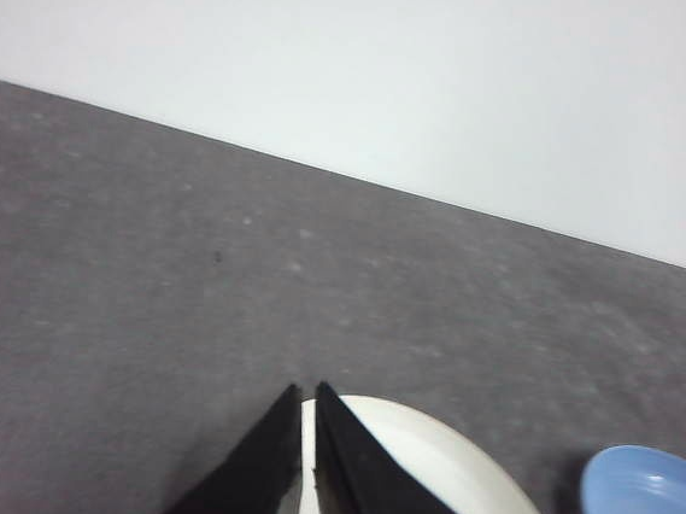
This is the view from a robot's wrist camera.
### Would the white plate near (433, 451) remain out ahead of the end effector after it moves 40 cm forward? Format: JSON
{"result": false}

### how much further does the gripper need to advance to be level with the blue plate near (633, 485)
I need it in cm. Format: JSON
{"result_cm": 22.4}

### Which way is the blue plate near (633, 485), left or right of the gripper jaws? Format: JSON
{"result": "right"}

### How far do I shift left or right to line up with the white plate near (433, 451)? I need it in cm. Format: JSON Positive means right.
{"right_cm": 8.3}

